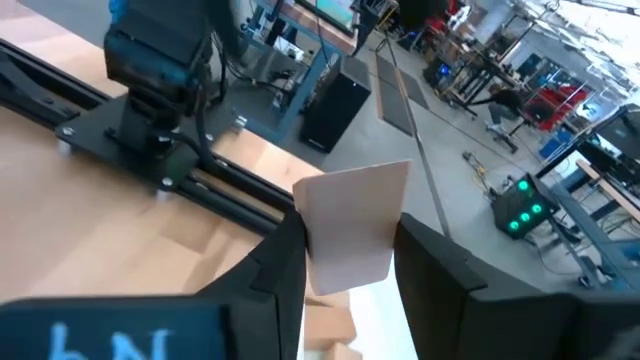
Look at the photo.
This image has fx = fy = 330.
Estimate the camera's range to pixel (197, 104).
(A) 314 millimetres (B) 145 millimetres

(A)

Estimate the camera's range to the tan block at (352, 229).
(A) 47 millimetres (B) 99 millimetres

(B)

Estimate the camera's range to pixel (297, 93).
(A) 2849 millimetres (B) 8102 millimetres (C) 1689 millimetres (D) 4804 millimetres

(C)

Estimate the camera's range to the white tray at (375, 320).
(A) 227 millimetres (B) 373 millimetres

(B)

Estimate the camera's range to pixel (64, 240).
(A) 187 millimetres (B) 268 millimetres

(B)

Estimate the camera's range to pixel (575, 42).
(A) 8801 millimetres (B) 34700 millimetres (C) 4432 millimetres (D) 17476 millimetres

(C)

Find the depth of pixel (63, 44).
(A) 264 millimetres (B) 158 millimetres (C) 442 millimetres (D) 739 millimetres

(C)

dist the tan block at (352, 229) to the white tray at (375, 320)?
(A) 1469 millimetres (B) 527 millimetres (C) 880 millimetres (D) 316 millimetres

(D)

